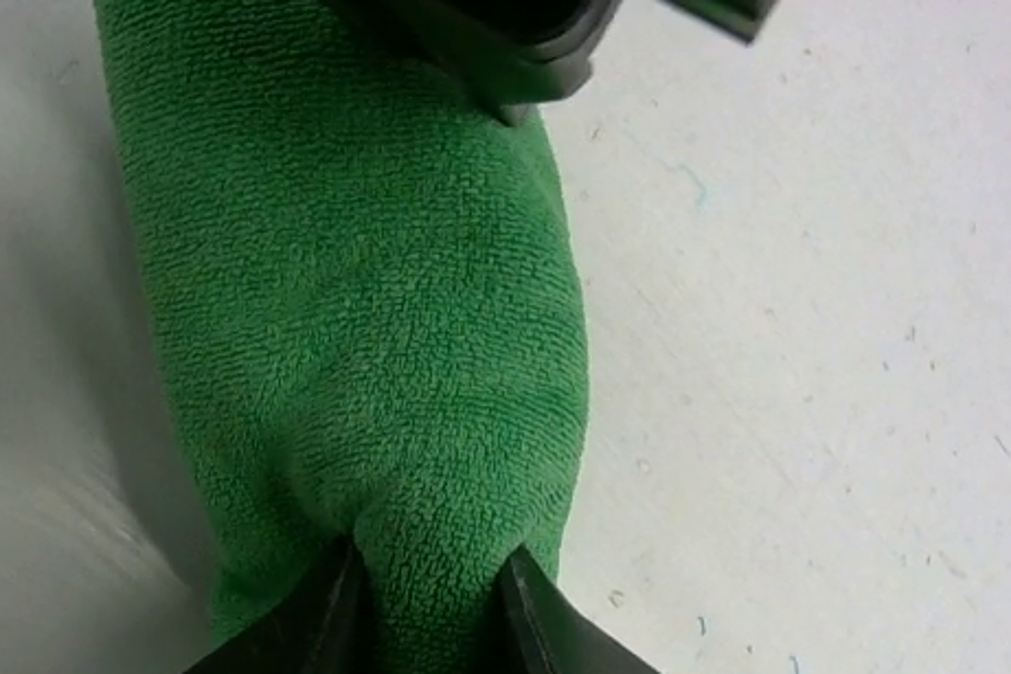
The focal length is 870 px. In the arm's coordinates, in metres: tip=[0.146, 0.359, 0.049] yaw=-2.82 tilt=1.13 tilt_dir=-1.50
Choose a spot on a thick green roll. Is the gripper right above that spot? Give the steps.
Thick green roll: pixel (358, 312)
Spot straight below the gripper: (344, 572)
Gap right in the picture ≈ -0.021 m
Gap up in the picture ≈ 0.036 m
Picture right, in the arm's axes = (cos(yaw), sin(yaw)) = (cos(-2.82), sin(-2.82)) = (-0.949, -0.316)
Picture up, in the arm's axes = (-sin(yaw), cos(yaw)) = (0.316, -0.949)
Move = gap right × picture right + gap up × picture up = -0.021 × (-0.949, -0.316) + 0.036 × (0.316, -0.949) = (0.031, -0.028) m
Goal = tip + move = (0.146, 0.359) + (0.031, -0.028) = (0.177, 0.331) m
Distance to move = √(0.031² + (-0.028)²) = 0.042 m
Lined up (within 0.02 m)? 0.042 ≥ 0.02, so no
